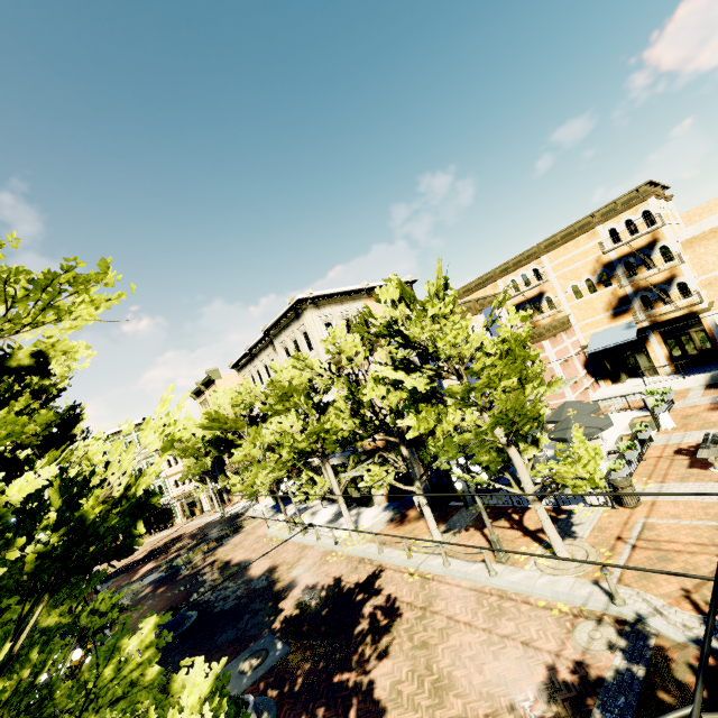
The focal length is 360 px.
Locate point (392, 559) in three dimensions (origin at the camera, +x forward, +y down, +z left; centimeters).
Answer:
(1531, 854, -141)

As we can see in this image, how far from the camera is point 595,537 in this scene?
11.6m

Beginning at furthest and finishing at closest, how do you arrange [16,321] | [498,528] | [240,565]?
1. [240,565]
2. [498,528]
3. [16,321]

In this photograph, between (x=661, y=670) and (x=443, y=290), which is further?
(x=443, y=290)

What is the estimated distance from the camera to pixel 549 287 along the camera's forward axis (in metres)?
28.1

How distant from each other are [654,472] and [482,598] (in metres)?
8.68

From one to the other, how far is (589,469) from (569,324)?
21.1 metres

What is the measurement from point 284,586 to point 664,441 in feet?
61.3

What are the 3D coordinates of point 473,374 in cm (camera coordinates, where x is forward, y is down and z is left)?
(950, 40, -304)

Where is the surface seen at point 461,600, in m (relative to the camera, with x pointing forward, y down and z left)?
(11.32, 7.62, -3.24)

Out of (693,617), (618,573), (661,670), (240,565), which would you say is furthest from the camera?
(240,565)

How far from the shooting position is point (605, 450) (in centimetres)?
1753

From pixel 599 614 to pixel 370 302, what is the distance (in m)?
21.8

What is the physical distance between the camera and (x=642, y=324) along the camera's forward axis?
24.4m

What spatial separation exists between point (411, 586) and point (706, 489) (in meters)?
10.3

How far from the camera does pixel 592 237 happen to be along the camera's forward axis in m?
25.2

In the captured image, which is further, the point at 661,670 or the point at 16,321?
the point at 661,670

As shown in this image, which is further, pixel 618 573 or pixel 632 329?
pixel 632 329

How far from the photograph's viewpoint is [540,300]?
2886 cm

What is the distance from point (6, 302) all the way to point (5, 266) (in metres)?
0.46

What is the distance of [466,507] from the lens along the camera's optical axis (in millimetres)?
17250

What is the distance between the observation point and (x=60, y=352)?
15.6 ft

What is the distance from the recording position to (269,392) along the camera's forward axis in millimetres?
20328
